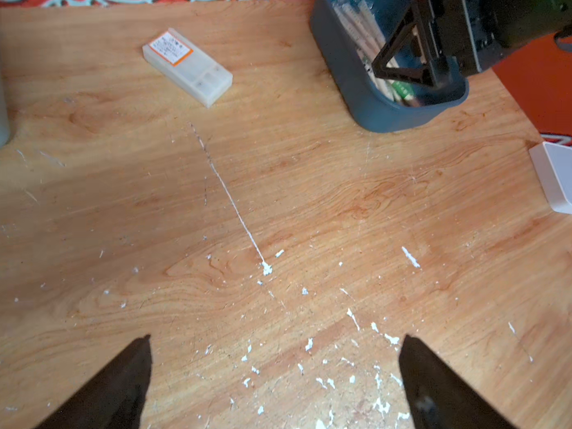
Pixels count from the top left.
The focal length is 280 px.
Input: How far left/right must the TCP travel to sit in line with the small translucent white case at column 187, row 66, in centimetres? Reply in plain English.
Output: Just about 10.0 cm to the left.
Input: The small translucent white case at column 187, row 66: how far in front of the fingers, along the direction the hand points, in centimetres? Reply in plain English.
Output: Estimated 28.8 cm.
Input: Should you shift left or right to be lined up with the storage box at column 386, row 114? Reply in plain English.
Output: For the storage box at column 386, row 114, it's right.
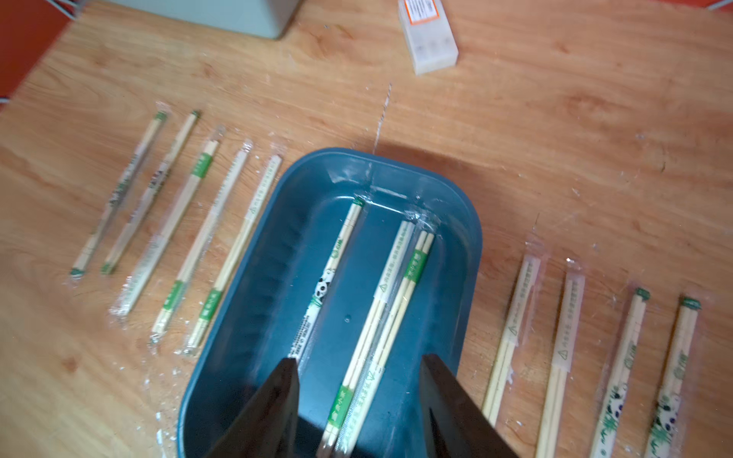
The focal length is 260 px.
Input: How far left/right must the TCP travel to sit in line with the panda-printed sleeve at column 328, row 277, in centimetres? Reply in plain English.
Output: Just about 3.0 cm to the left.
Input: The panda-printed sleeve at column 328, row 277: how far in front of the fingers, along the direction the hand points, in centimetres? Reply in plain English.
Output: Estimated 13.4 cm.
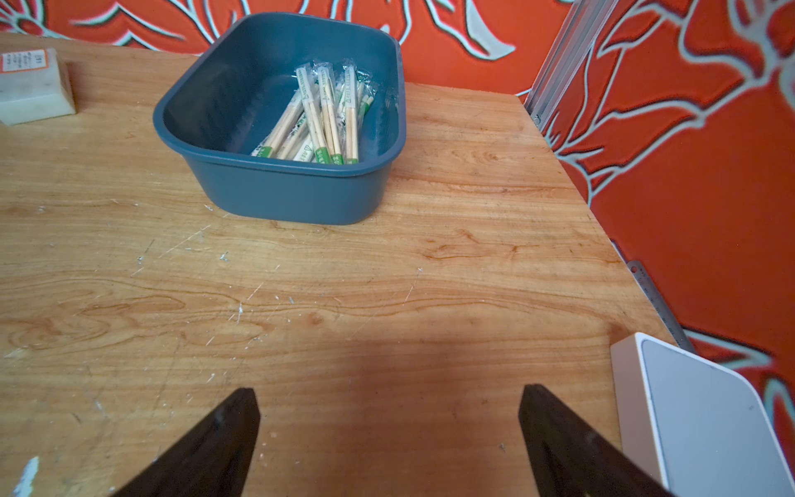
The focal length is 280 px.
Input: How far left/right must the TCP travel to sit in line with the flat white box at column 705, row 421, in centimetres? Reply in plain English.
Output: Just about 17.3 cm to the right.
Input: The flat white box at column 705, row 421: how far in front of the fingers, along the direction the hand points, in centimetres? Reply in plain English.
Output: Estimated 3.5 cm.
